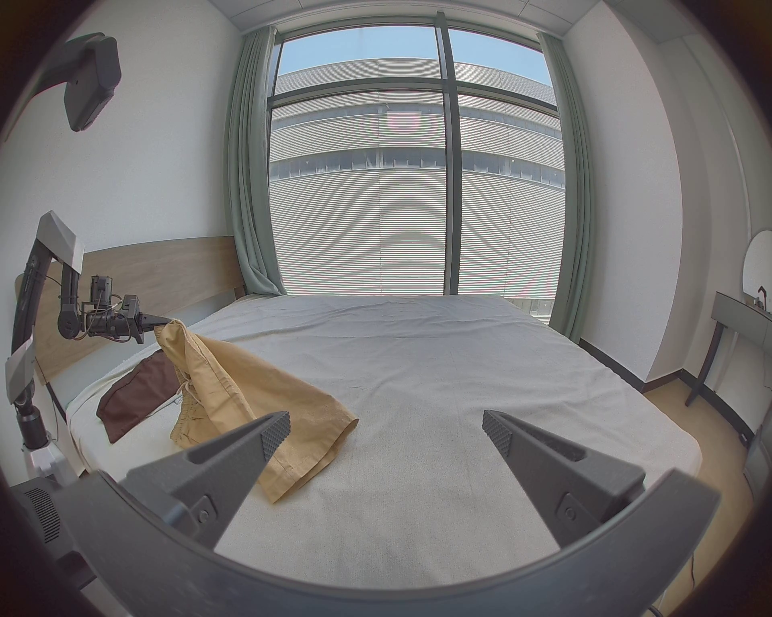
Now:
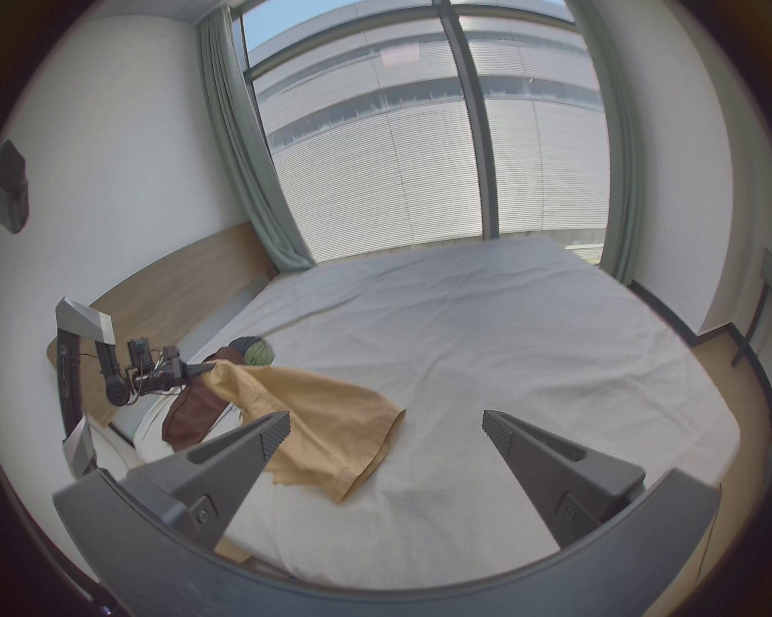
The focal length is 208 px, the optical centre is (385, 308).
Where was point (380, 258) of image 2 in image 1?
[347, 298]
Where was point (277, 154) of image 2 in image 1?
[273, 184]
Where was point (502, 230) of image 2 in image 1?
[461, 292]
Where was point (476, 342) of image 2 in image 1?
[422, 371]
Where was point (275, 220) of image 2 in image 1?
[257, 242]
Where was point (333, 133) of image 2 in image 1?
[329, 179]
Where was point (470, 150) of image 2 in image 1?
[442, 216]
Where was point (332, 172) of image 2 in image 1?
[319, 213]
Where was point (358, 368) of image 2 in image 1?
[309, 381]
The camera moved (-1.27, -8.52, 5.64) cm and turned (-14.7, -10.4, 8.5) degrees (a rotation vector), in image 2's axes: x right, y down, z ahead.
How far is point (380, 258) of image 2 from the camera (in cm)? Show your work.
In image 1: (347, 298)
Lens distortion: small
With the camera's turn undone = (347, 298) rotated by (14.7, 10.4, -8.5) degrees = (379, 247)
Disparity in y = 247 - 258 = -11 px
Pixels from centre = 247 - 308 = -61 px
Depth = (focal length · move down - pixels from centre · move ahead) / disparity = (208 · (-8.52) - (-61) · 5.64) / (-11) = (-1772.16 - (-344.04)) / (-11) = -1428.12 / (-11) = 129.8 cm
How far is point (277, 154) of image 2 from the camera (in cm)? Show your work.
In image 1: (273, 184)
Lens distortion: too large to triangulate
Depth by eye ≈ 112.6 cm
